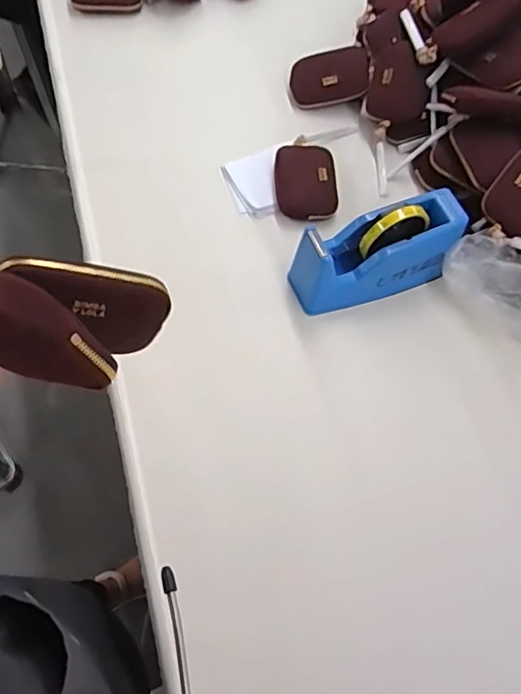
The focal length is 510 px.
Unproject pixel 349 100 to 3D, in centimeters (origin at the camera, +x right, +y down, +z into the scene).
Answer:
(13.4, -36.6, 82.3)

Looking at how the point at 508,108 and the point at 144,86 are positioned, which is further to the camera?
the point at 144,86

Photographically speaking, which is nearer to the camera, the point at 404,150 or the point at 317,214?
the point at 317,214

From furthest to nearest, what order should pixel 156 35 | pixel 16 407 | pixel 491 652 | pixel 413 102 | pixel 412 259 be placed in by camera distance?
pixel 16 407
pixel 156 35
pixel 413 102
pixel 412 259
pixel 491 652

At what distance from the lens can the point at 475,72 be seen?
2.426 ft

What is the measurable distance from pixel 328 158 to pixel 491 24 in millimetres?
259

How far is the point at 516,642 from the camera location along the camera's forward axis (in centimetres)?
49.9

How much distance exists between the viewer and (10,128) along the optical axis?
1.991 meters

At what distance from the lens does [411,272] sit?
0.652 metres

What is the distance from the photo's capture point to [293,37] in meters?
0.909

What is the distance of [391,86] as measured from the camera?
800 millimetres

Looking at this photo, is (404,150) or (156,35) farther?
(156,35)

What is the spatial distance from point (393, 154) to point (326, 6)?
34.5 cm

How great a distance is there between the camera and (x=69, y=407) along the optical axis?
4.684ft

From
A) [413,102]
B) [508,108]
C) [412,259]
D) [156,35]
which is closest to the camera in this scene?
[412,259]

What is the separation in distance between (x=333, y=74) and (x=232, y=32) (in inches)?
8.71

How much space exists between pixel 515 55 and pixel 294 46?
342 mm

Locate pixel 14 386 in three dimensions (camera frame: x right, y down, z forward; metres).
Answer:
(-0.704, 0.120, 1.434)

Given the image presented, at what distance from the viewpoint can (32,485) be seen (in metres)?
1.324

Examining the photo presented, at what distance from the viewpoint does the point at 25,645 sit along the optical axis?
0.403 m

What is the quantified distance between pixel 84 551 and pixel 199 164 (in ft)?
3.178

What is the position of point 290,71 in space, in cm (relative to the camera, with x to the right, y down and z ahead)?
(4.6, -42.7, 86.1)

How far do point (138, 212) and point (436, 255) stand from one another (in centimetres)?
41.3
